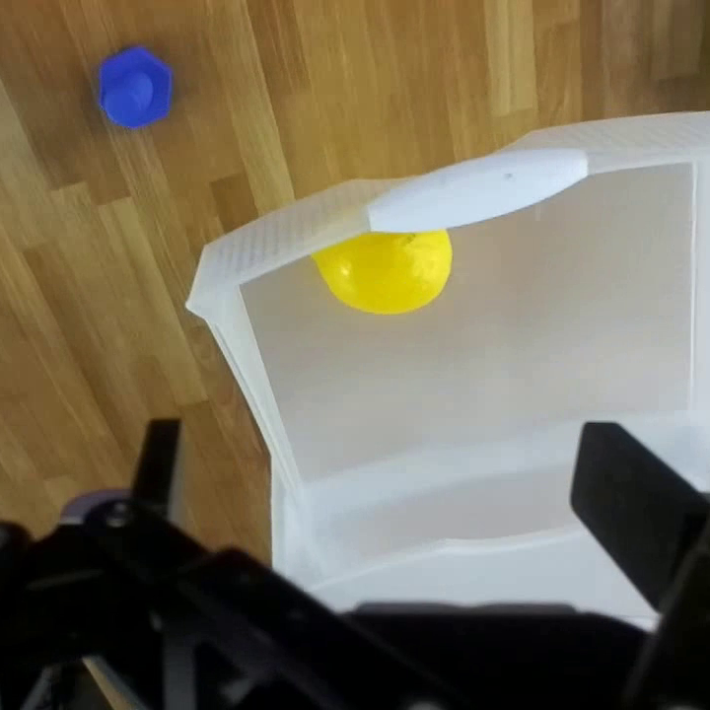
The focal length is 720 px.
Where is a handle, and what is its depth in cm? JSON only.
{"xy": [476, 188], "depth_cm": 28.6}
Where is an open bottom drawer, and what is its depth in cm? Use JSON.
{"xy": [554, 334], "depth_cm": 39.7}
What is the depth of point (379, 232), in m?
0.31
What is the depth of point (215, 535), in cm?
67.5
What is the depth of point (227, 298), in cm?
35.1
